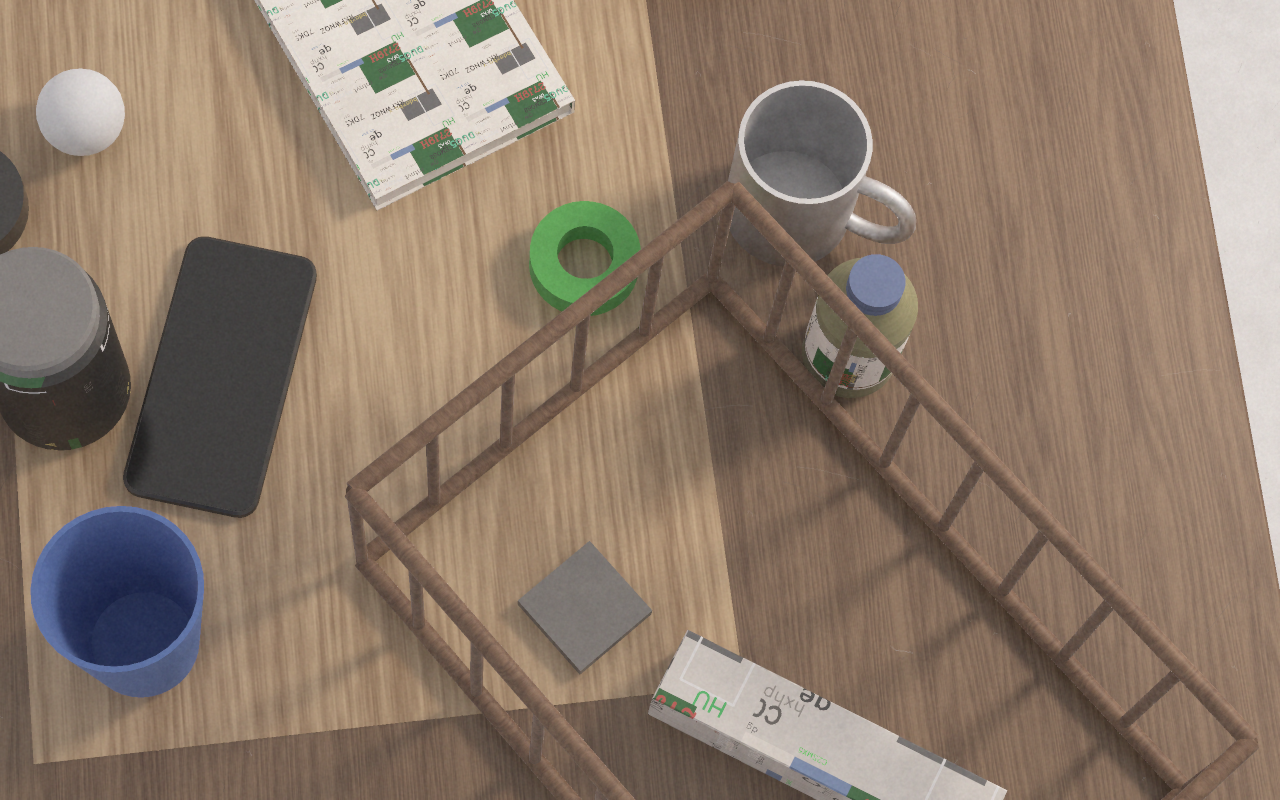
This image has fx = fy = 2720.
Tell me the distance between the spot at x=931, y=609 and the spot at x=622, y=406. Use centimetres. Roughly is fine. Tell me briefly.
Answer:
Close to 21 cm.
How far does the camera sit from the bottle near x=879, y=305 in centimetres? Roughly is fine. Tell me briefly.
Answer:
Roughly 143 cm from the viewpoint.
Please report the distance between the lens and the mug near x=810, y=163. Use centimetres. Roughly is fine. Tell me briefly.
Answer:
Roughly 158 cm.
